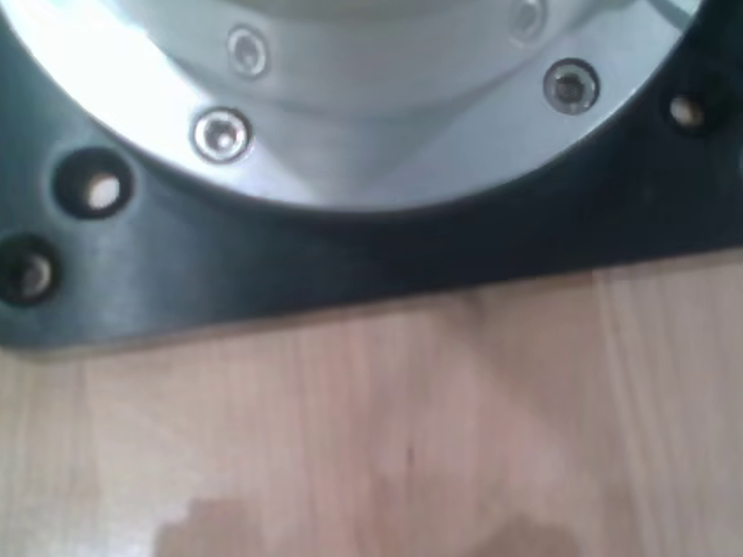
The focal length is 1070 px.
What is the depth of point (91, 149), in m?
0.162
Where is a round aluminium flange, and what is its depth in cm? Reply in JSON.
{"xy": [384, 88], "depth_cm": 11.9}
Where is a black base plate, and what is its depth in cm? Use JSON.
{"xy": [190, 256], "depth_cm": 17.2}
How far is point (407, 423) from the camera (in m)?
0.176
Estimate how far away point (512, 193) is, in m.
0.160
